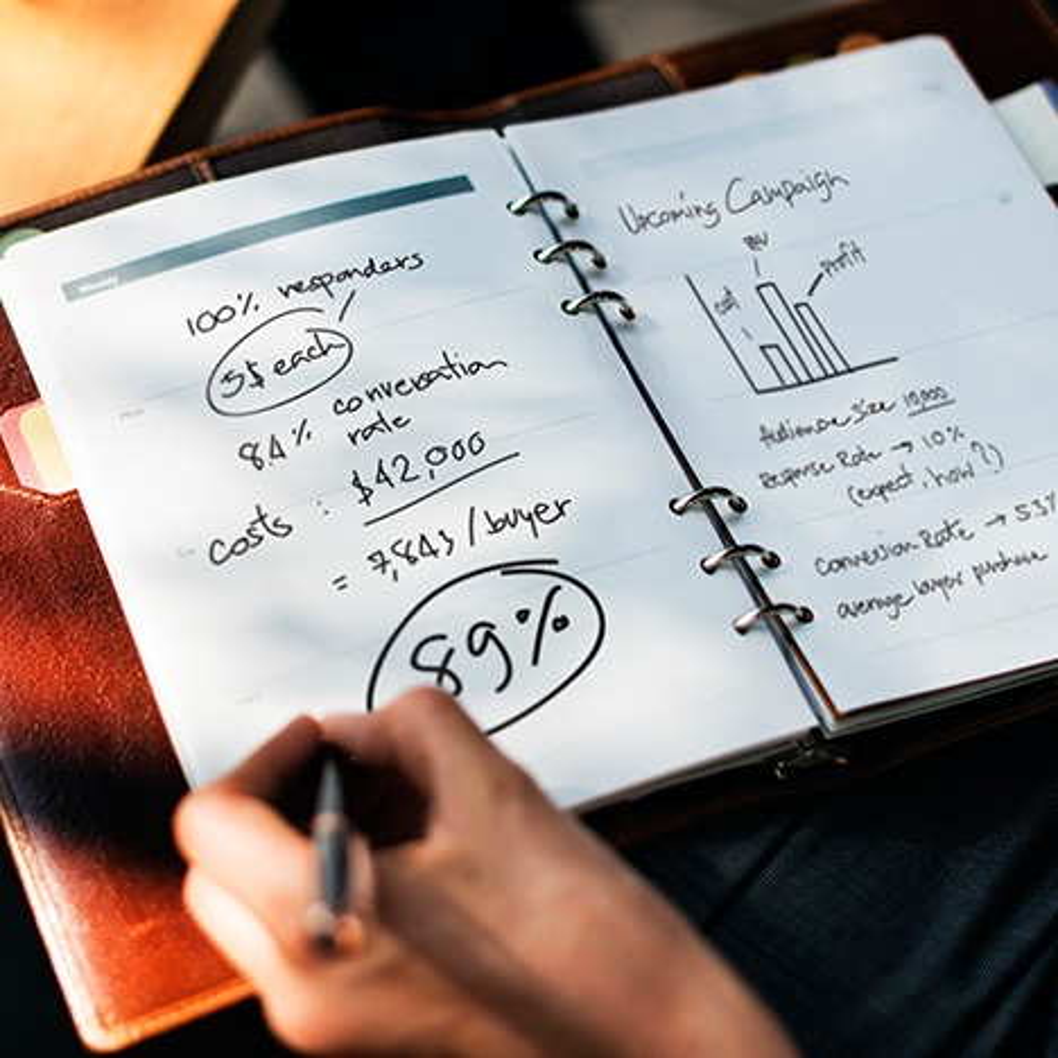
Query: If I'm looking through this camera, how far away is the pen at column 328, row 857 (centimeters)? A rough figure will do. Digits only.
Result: 50
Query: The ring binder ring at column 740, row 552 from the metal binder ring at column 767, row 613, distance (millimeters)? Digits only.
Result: 18
